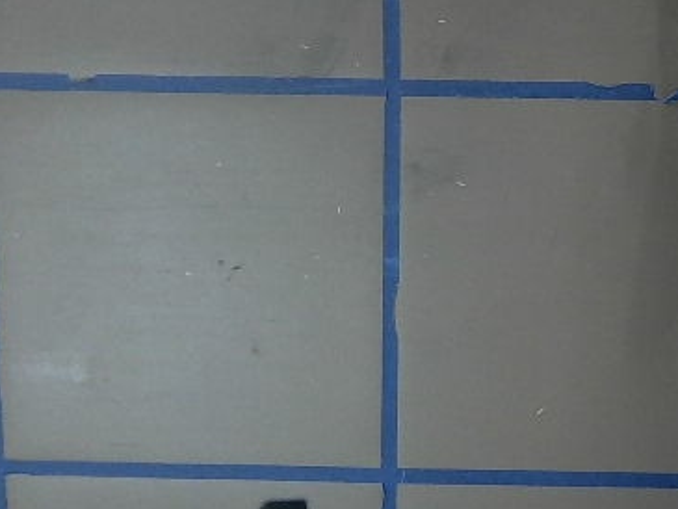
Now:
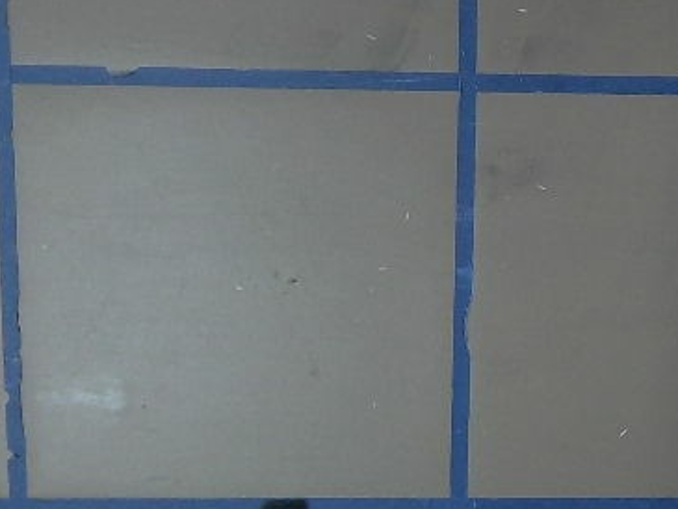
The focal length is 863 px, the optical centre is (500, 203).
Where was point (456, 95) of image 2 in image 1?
[382, 99]
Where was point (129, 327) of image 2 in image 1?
[91, 308]
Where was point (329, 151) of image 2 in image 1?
[267, 150]
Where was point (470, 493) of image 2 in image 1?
[400, 463]
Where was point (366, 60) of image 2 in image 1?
[300, 67]
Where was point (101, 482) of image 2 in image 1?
[68, 446]
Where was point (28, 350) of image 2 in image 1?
[3, 327]
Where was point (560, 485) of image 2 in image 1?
[482, 458]
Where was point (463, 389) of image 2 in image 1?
[392, 368]
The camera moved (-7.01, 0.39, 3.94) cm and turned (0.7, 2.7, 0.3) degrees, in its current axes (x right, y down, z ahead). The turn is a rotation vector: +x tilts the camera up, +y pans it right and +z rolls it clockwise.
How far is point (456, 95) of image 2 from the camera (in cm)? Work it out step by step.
In image 1: (382, 99)
Lens distortion: small
Without the rotation = (382, 99) rotated by (-0.7, -2.7, -0.3) degrees = (340, 110)
Parallax in x = 340 - 456 = -116 px
Pixels from centre = 340 - 500 = -160 px
Depth = (focal length × move right - pixels from centre × move ahead) / parallax = (863 × (-7.01) - (-160) × 3.94) / (-116) = (-6049.63 - (-630.4)) / (-116) = -5419.23 / (-116) = 46.7 cm
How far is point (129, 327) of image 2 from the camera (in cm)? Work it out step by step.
In image 1: (91, 308)
Lens distortion: small
Without the rotation = (91, 308) rotated by (-0.7, -2.7, -0.3) degrees = (40, 324)
Parallax in x = 40 - 129 = -89 px
Pixels from centre = 40 - 500 = -460 px
Depth = (focal length × move right - pixels from centre × move ahead) / parallax = (863 × (-7.01) - (-460) × 3.94) / (-89) = (-6049.63 - (-1812.4)) / (-89) = -4237.23 / (-89) = 47.6 cm
